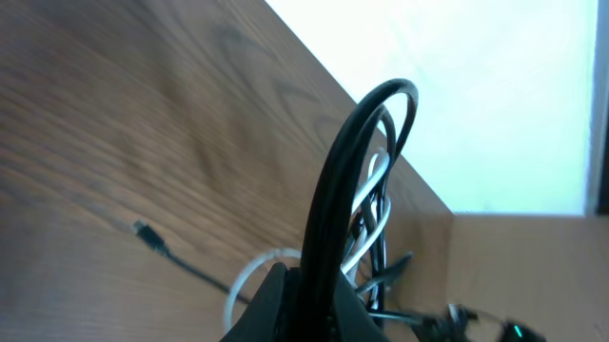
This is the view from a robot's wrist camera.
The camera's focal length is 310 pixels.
Which of the point at (57, 222) or the point at (245, 91) is the shorter distance from the camera?
[A] the point at (57, 222)
[B] the point at (245, 91)
[A]
Of the point at (544, 74) and the point at (552, 124), which is a longer way from the camera?
[A] the point at (544, 74)
[B] the point at (552, 124)
[B]
the depth at the point at (21, 123)?
[A] 513 millimeters
[B] 1126 millimeters
[C] 234 millimeters
[C]
How far from the camera would you say the point at (416, 76) is?
[A] 514 millimeters
[B] 995 millimeters
[C] 1927 millimeters
[A]
Report the depth value at the point at (118, 83).
[A] 287 millimeters
[B] 163 millimeters
[A]
